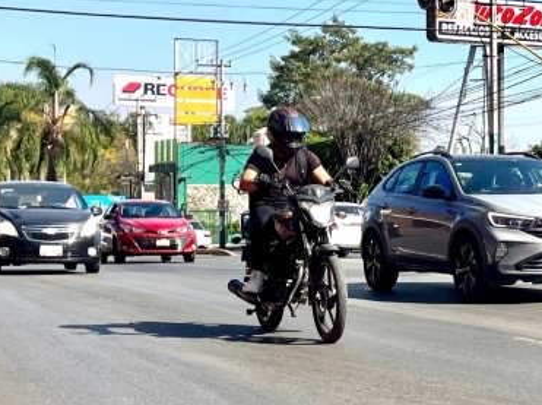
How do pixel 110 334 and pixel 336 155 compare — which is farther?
pixel 336 155

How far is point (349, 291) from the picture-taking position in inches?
612

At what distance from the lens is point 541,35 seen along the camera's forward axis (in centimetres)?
5655

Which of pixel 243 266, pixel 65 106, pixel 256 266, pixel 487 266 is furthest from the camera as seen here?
pixel 65 106

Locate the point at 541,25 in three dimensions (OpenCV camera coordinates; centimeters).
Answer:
(1255, -821, 5627)

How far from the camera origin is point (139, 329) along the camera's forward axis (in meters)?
10.7

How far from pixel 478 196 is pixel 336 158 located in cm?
4799

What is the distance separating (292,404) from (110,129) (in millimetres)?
53996

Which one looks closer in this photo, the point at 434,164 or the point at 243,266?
the point at 434,164

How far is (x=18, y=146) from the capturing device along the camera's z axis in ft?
198

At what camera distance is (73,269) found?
22.7m

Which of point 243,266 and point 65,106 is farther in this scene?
point 65,106

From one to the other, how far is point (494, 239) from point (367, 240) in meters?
3.00

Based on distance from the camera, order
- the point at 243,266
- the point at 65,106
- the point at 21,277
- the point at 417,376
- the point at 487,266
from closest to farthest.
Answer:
the point at 417,376 < the point at 487,266 < the point at 21,277 < the point at 243,266 < the point at 65,106

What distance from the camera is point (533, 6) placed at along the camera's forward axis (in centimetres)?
5641

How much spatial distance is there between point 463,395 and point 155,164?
221ft

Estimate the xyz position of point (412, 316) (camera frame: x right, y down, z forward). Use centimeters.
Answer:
(140, 112, 1193)

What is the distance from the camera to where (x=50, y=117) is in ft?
192

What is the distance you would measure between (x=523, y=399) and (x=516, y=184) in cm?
724

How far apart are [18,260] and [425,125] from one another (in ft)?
141

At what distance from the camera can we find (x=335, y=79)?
6506 cm

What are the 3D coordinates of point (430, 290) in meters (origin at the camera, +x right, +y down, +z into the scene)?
(2.07, 1.14, 15.75)

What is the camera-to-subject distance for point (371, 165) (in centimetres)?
6139
